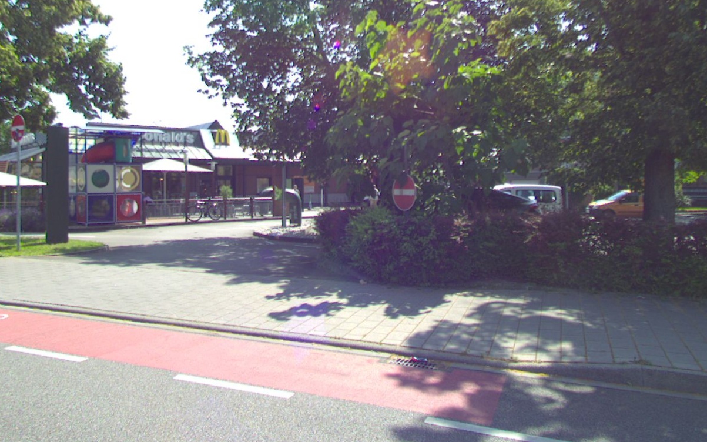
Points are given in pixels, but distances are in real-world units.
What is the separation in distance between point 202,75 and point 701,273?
1444 centimetres

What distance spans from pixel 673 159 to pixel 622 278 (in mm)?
2763

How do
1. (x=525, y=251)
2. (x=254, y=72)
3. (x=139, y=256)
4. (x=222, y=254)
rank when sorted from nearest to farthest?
(x=525, y=251), (x=139, y=256), (x=222, y=254), (x=254, y=72)

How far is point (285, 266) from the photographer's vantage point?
1153 centimetres

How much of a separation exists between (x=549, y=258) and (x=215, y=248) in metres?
9.72

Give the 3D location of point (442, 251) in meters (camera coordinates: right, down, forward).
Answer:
(1.22, 0.41, 8.54)

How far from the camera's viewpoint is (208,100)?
17105 millimetres

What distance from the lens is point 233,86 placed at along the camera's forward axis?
17.3m

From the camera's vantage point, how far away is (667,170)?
9.44m

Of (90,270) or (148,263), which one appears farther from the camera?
(148,263)

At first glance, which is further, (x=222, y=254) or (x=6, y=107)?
(x=6, y=107)

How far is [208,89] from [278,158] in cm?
294

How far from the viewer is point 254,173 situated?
40.8m

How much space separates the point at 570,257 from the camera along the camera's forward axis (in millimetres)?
7889

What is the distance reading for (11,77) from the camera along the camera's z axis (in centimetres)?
1491

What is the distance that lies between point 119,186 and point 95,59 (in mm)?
8345

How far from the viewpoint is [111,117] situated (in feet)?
53.7

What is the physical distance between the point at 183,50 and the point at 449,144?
34.7 ft

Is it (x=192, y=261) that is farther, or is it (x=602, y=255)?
(x=192, y=261)

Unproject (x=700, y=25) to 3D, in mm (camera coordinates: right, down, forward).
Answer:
(4320, -2395, 7710)

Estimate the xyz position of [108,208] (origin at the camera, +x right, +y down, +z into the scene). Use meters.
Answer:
(-10.29, -0.47, 23.69)

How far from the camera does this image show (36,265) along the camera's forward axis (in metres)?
10.5

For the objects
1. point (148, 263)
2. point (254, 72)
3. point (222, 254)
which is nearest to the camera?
point (148, 263)
